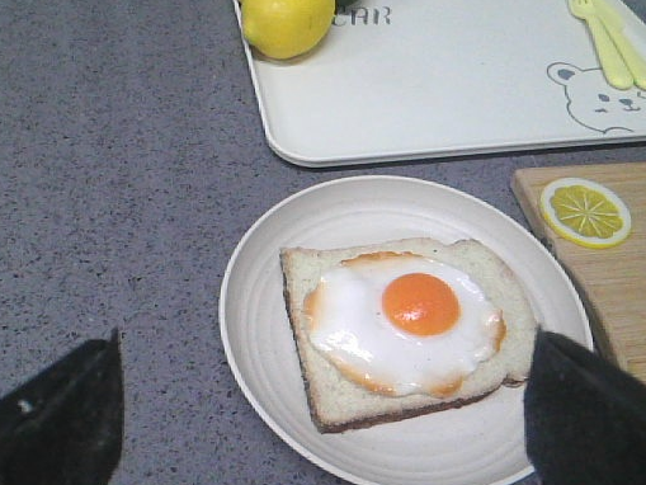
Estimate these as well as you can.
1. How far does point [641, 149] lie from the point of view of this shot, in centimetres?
48.4 cm
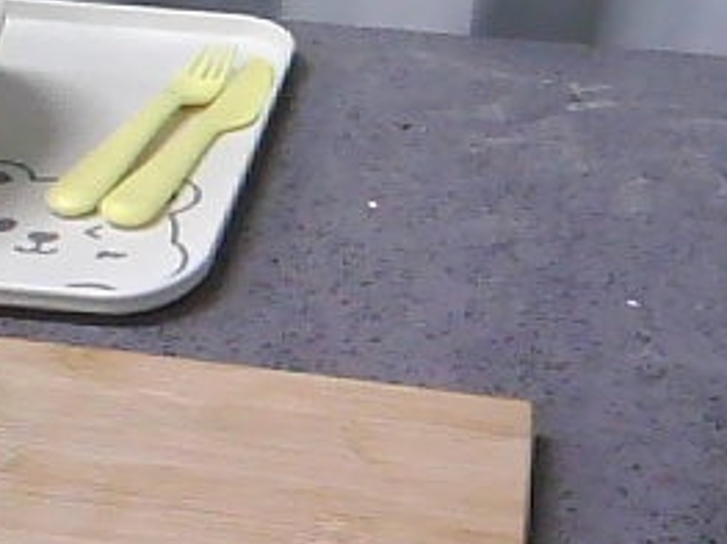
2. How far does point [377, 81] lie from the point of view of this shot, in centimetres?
66.3 cm
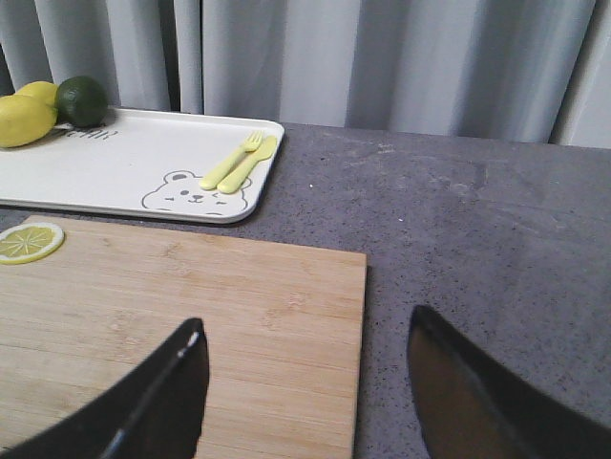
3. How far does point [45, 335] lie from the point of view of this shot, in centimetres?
33.5 cm
